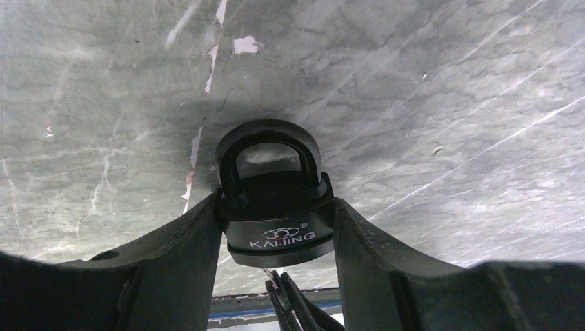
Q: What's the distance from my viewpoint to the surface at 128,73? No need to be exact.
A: 90 millimeters
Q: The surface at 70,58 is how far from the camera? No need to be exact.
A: 83 millimeters
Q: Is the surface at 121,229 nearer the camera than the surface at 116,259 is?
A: No
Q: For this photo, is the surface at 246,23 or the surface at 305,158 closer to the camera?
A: The surface at 246,23
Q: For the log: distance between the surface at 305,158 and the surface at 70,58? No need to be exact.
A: 83 millimeters
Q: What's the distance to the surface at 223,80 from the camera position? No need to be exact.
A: 97 millimeters
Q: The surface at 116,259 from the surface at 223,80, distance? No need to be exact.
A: 60 millimeters
